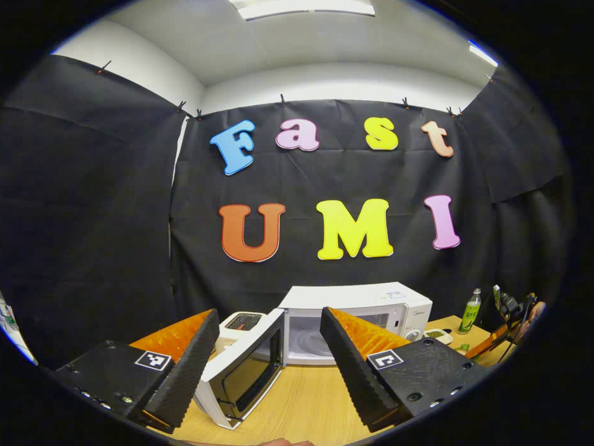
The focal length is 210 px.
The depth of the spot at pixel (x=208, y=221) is 94.5 cm.
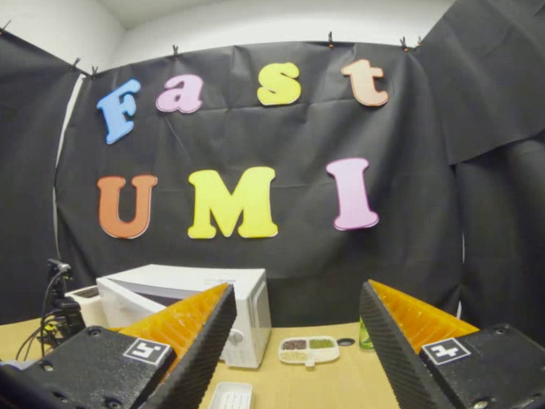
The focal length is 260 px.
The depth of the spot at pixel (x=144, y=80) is 101.2 cm.
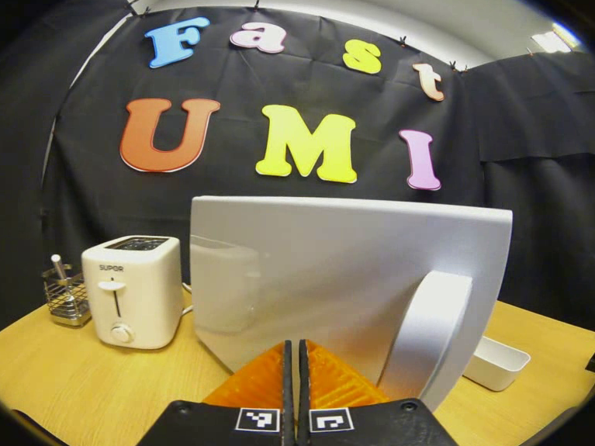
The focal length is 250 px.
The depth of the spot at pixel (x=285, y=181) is 80.0 cm.
